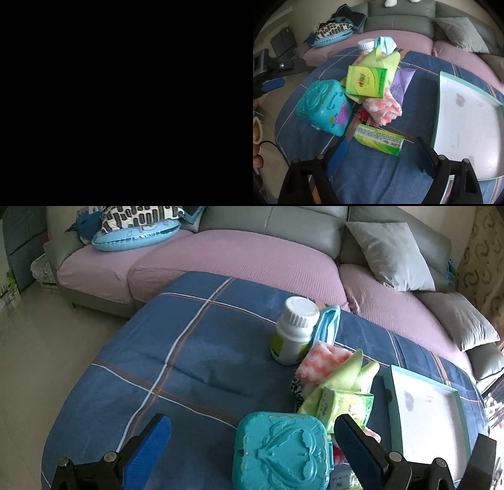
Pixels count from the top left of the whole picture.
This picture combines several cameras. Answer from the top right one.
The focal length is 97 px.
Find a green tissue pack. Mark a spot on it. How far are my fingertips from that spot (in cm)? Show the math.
Where the fingertips would meet: at (380, 137), depth ≈ 12.9 cm
Green tissue pack: at (366, 81), depth ≈ 13.9 cm
Ahead = object depth − fingertip depth = 13.9 − 12.9 = 1.0 cm
Right of the fingertips ≈ -2.2 cm
Down from the fingertips ≈ -8.0 cm
Total distance = √(ahead² + right² + down²) = √(1.0² + (-2.2)² + (-8.0)²) = 8.4 cm
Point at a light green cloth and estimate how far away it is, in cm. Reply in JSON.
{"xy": [389, 62], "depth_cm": 14.8}
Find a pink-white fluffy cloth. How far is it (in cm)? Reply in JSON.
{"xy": [383, 109], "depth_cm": 13.0}
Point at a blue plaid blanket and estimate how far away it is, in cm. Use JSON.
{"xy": [378, 172], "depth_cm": 12.7}
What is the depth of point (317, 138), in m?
0.170
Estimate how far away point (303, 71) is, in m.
0.082
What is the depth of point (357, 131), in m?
0.123
